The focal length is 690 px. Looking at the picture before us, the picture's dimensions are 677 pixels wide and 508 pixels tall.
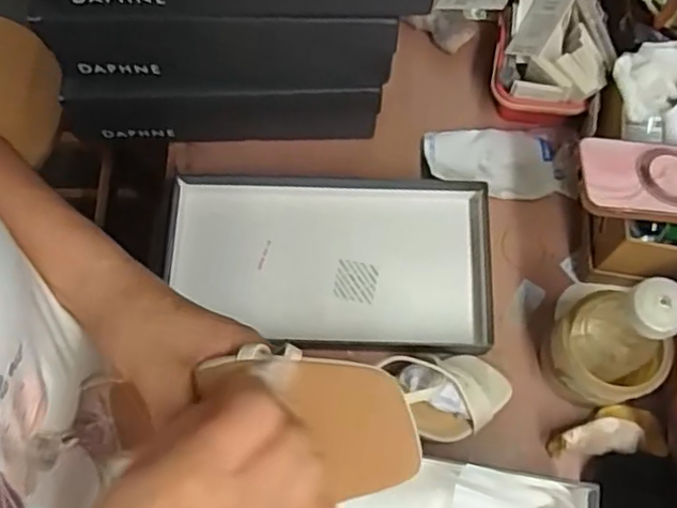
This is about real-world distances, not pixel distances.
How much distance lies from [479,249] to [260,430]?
1.423 feet

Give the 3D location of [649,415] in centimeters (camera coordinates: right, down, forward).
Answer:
(27.2, 14.1, 60.6)

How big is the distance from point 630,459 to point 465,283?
0.206 metres

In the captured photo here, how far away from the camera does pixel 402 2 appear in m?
0.529

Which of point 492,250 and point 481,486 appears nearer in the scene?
point 481,486

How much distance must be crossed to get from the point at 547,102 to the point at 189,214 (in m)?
0.362

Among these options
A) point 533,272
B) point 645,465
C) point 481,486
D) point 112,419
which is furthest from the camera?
point 533,272

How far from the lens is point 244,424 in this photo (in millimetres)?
276

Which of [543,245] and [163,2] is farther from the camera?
[543,245]

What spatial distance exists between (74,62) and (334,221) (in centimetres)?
28.0

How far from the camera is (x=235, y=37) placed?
0.575 m

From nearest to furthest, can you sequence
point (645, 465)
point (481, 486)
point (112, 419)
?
point (112, 419) → point (481, 486) → point (645, 465)

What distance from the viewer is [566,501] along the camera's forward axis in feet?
1.751

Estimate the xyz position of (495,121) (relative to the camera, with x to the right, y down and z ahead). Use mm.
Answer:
(164, -139, 726)

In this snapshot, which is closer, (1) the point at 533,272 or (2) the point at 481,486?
(2) the point at 481,486

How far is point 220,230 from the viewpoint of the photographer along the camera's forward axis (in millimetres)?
676

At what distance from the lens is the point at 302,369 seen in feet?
1.081

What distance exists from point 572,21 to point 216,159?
0.378 metres

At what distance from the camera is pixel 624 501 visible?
0.568 metres

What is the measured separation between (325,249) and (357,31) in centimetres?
21.2

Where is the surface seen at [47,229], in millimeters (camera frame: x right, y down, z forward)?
(-156, -13, 370)

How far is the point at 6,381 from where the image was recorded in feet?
0.965

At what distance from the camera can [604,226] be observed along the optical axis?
61.7 cm
